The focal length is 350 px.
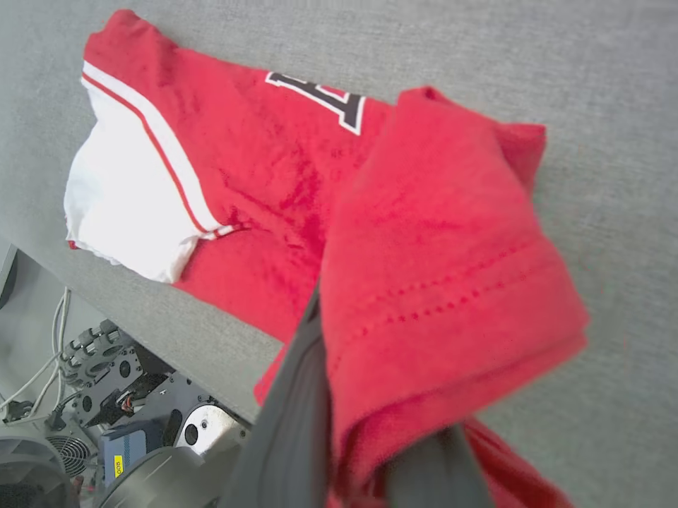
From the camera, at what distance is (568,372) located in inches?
5.27

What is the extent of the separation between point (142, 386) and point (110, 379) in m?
0.06

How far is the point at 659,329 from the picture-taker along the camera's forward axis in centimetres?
12.2

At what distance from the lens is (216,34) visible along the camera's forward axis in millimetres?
221

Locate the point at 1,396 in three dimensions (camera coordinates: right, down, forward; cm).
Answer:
(-95.8, 40.6, 96.7)

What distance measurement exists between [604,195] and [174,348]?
24.9 centimetres

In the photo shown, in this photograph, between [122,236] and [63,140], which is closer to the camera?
[122,236]

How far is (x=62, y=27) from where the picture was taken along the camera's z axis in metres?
0.31

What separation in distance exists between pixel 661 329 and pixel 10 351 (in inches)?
59.93

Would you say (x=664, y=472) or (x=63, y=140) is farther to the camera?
(x=63, y=140)

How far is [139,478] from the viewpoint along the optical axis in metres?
0.36

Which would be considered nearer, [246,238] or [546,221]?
[546,221]

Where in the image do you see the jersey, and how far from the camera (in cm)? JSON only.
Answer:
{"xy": [254, 177], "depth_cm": 19.1}

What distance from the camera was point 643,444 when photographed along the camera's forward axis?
4.85 inches

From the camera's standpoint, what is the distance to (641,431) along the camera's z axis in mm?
123

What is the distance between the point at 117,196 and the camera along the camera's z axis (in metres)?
0.23

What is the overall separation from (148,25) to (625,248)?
0.29m

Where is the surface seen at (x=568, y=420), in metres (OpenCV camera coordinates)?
(0.092, 0.067, 0.133)
